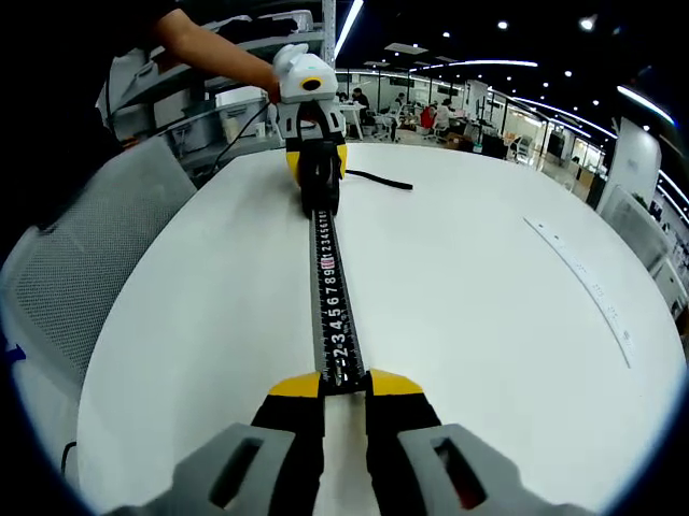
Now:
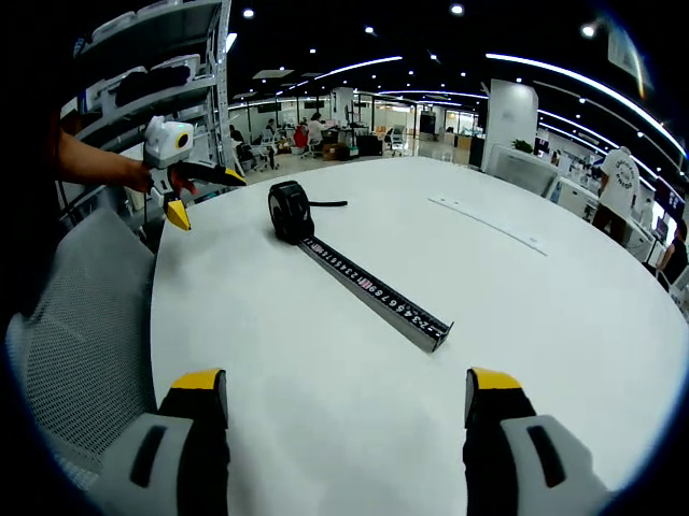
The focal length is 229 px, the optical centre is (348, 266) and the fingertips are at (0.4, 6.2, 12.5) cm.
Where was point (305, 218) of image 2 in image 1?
[329, 185]
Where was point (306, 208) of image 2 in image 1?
[330, 172]
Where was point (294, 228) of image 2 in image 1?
[311, 194]
